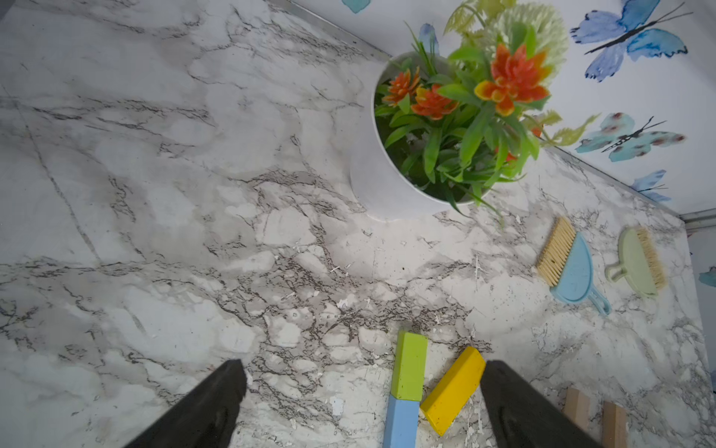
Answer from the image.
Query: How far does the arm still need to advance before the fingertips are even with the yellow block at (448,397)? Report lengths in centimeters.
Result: approx. 10.3 cm
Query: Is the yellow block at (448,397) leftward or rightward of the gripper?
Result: right
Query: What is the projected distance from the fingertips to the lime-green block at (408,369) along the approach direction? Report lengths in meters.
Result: approx. 0.110 m
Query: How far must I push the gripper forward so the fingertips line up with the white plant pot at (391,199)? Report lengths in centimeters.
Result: approx. 14.4 cm
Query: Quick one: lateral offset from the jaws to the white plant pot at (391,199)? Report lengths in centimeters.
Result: right 2.6 cm
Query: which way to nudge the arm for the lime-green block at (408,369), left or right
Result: right
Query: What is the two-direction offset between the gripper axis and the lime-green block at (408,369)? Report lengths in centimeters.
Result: right 5.0 cm and down 15.4 cm
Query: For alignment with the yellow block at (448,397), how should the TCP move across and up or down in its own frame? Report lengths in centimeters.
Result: right 9.5 cm and down 18.8 cm
